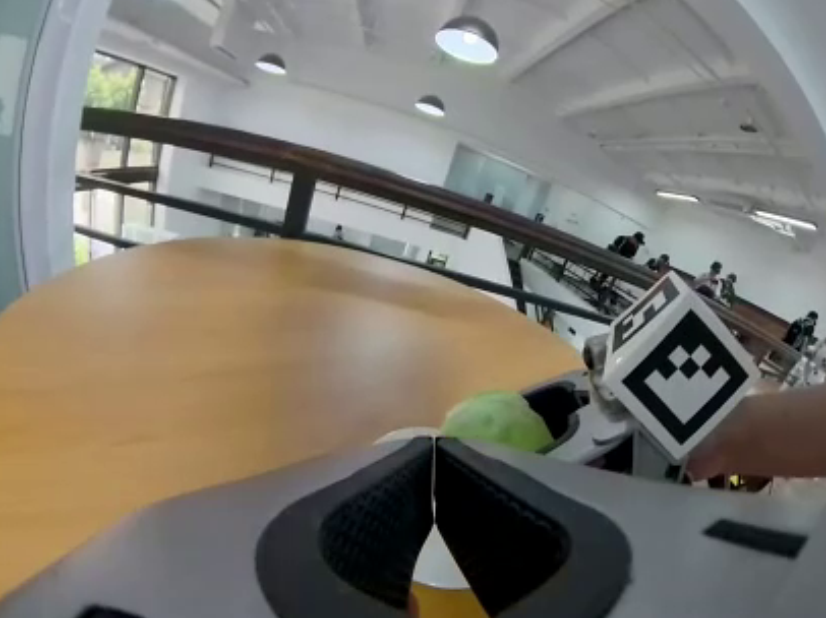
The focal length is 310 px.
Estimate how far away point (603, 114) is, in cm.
521.5
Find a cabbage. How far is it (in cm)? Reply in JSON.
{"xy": [497, 423], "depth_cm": 19.6}
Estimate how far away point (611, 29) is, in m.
2.968
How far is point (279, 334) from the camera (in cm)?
38.2
